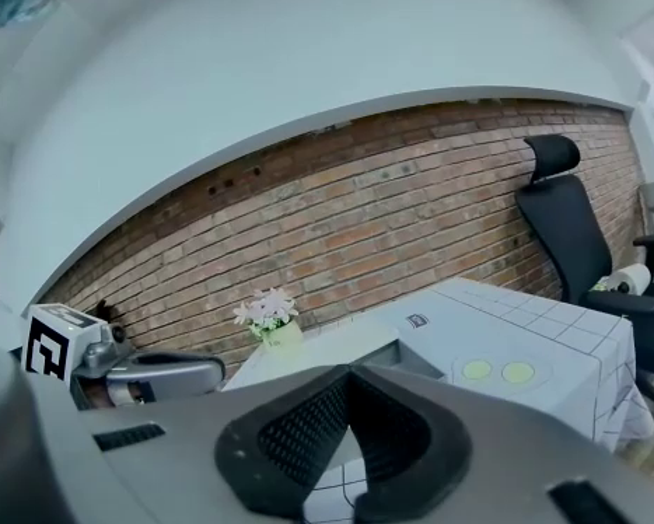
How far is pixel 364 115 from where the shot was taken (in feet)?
2.222

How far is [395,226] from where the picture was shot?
29.02 inches

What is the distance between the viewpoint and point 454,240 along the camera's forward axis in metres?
0.722

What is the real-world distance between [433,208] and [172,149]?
99.1 cm

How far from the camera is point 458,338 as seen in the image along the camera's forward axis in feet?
1.184

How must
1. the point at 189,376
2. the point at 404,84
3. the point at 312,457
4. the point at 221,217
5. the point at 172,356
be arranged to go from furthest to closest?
1. the point at 221,217
2. the point at 404,84
3. the point at 172,356
4. the point at 189,376
5. the point at 312,457

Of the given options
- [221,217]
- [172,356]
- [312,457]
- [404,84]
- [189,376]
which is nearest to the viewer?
[312,457]

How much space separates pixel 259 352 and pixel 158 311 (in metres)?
0.554

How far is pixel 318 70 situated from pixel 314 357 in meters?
0.874

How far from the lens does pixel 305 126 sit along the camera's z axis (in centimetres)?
66.0

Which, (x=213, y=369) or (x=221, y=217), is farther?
(x=221, y=217)

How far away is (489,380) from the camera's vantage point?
0.744ft

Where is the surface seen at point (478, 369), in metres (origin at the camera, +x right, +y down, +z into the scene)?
(0.231, 0.167, 0.259)

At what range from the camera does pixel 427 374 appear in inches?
10.09

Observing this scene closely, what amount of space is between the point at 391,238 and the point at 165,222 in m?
0.937

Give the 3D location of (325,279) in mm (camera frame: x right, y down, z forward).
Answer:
(-6, 63, 764)

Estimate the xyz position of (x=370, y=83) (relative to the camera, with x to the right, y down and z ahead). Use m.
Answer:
(0.135, -0.610, 0.587)

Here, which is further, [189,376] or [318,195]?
[318,195]

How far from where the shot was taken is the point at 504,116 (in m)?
0.672

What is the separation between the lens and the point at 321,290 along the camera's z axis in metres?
0.767

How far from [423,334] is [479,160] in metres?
0.761

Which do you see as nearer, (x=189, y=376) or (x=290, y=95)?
(x=189, y=376)

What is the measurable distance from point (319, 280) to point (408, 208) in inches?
16.58
